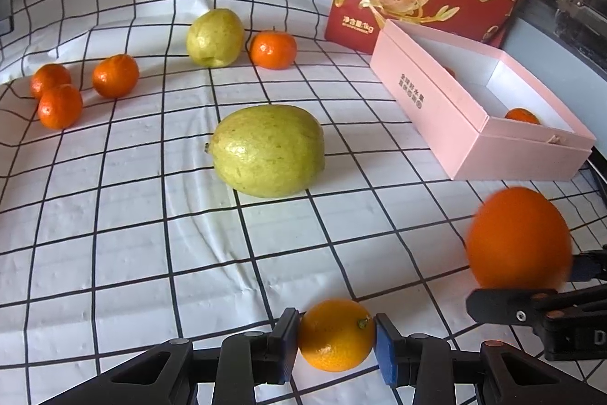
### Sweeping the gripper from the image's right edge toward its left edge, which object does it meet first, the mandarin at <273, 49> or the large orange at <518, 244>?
the large orange

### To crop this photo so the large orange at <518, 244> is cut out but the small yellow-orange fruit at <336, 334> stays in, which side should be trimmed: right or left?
right

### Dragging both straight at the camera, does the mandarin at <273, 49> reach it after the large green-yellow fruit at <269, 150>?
yes

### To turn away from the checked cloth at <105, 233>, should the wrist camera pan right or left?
right

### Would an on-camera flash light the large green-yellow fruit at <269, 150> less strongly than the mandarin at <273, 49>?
no

